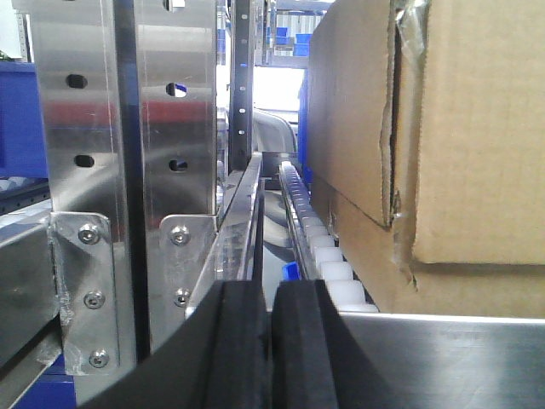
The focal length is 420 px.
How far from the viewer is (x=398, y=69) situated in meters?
0.21

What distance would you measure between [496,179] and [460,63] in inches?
2.31

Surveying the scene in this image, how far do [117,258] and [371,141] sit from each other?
18.3 centimetres

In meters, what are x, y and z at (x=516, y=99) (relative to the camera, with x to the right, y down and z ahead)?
(0.119, -0.040, 0.195)

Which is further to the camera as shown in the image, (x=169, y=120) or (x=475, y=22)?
(x=169, y=120)

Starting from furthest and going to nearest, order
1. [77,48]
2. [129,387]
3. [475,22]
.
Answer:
1. [77,48]
2. [475,22]
3. [129,387]

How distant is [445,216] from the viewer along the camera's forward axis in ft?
0.68

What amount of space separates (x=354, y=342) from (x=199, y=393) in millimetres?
32

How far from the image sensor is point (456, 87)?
0.19m

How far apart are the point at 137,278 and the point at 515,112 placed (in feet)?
0.82

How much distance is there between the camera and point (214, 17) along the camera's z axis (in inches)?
9.78

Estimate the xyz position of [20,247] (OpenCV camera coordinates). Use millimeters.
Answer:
(-146, 38, 257)

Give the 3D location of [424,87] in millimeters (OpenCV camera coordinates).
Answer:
(77, -46, 199)

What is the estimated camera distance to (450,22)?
0.19 metres

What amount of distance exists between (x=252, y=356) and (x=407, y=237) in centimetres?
16.2

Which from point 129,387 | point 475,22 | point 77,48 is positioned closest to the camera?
point 129,387

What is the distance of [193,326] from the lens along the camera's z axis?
0.276 feet

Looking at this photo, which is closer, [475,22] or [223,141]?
[475,22]

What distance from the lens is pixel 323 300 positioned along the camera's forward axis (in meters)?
0.09

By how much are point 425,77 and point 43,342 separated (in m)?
0.29

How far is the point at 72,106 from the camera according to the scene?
0.26m

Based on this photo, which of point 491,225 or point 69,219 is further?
point 69,219

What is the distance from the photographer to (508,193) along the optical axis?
8.10 inches
